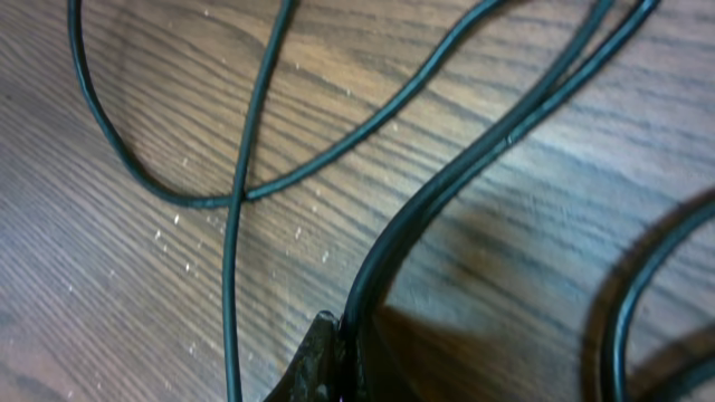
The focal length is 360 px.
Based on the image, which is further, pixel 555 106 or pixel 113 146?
pixel 113 146

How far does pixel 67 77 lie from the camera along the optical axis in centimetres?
17.7

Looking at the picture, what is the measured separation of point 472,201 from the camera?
10.6 centimetres

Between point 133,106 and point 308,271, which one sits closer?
point 308,271

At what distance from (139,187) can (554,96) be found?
0.156 metres

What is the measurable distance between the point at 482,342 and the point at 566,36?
0.301ft

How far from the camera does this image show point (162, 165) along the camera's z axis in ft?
0.485

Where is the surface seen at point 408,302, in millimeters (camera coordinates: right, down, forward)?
(16, 31, 108)

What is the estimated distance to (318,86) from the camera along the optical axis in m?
0.130

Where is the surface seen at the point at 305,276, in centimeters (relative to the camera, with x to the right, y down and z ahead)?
(-1.6, 2.5, 12.0)

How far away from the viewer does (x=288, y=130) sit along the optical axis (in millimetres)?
131

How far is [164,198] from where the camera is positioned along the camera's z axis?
142 mm

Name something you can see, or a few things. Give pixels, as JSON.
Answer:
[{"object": "black strand", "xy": [480, 156]}]

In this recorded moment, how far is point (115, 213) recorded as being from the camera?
0.500 feet

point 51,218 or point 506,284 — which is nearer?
point 506,284

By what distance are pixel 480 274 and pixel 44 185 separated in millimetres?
197

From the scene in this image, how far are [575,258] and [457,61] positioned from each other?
0.222 feet

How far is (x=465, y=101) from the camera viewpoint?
11.2 cm
